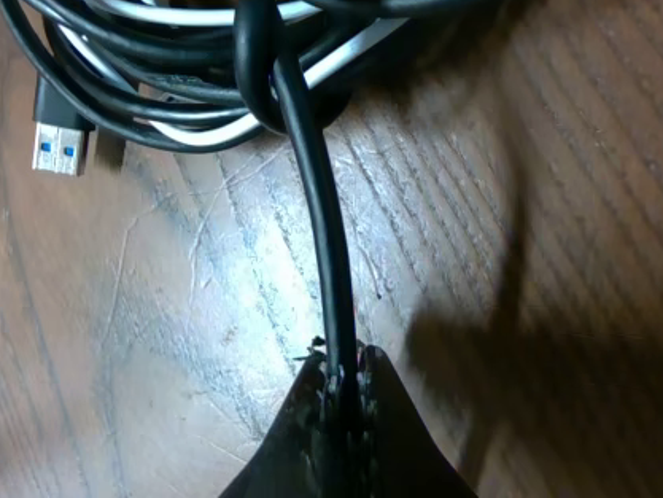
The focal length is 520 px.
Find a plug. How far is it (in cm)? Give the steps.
Location: (62, 126)
Endpoints: (37, 124), (91, 129)
Span in the image = √((91 - 37)² + (129 - 124)²) = 54 px
Real span ≈ 1.4 cm
Depth = focal length × real span / span in the image = 520 × 1.4 / 54 = 13.5 cm
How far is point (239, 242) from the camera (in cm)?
12.6
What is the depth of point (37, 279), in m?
0.158
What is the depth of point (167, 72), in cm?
10.6
